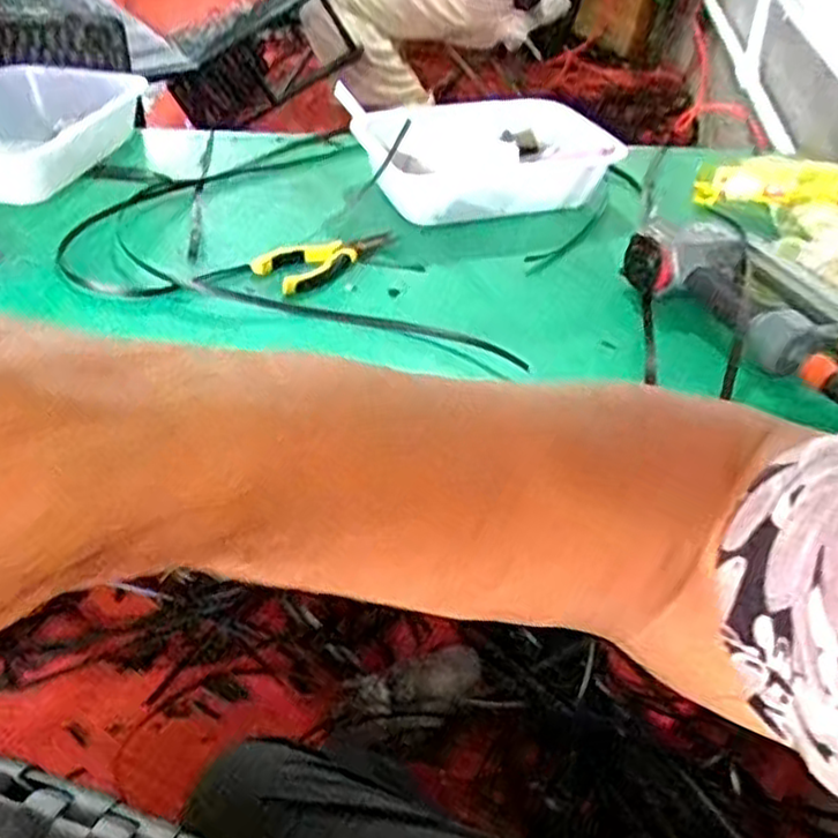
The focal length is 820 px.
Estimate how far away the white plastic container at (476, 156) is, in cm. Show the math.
Opposite edges: (349, 128), (629, 152)
Actual size across the view ≈ 32.6 cm
Size in the image = √((629 - 349)² + (152 - 128)²) = 281 px
Distance from the camera = focal length · actual size / size in the image = 820 · 32.6 / 281 = 95.1 cm
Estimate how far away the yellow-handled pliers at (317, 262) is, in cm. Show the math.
Opposite edges: (252, 260), (389, 242)
Actual size across the view ≈ 14.1 cm
Size in the image = √((389 - 252)² + (260 - 242)²) = 138 px
Distance from the camera = focal length · actual size / size in the image = 820 · 14.1 / 138 = 83.8 cm
